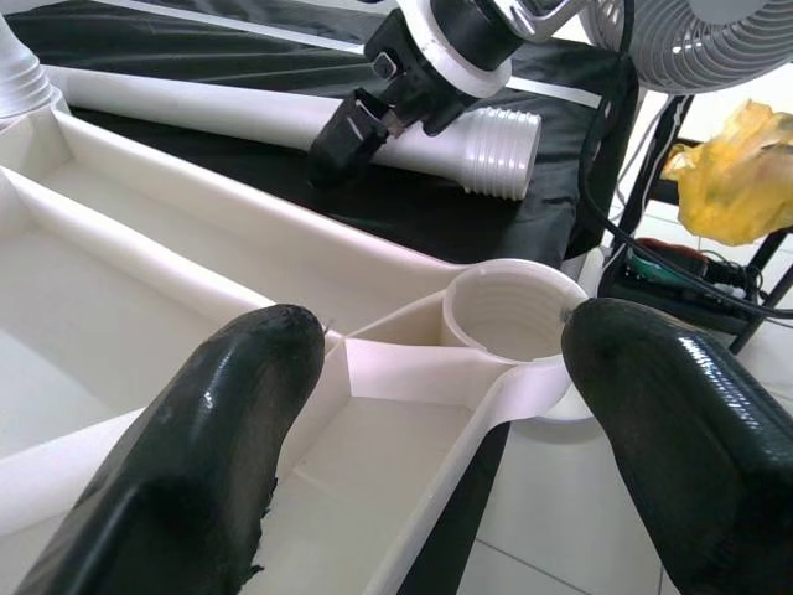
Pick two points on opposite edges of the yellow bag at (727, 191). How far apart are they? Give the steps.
Real size ≈ 20.5 cm
Edge pixels: (727, 115), (727, 246)
Apparent size = 246 - 115 = 131 px
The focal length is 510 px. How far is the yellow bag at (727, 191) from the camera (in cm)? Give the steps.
Distance from the camera = focal length * real size / apparent size = 510 * 20.5 / 131 = 79.8 cm
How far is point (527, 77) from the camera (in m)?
0.473
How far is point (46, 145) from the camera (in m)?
0.309
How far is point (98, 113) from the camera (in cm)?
40.5
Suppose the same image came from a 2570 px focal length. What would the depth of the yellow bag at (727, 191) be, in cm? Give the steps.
Distance from the camera = focal length * real size / apparent size = 2570 * 20.5 / 131 = 402.2 cm
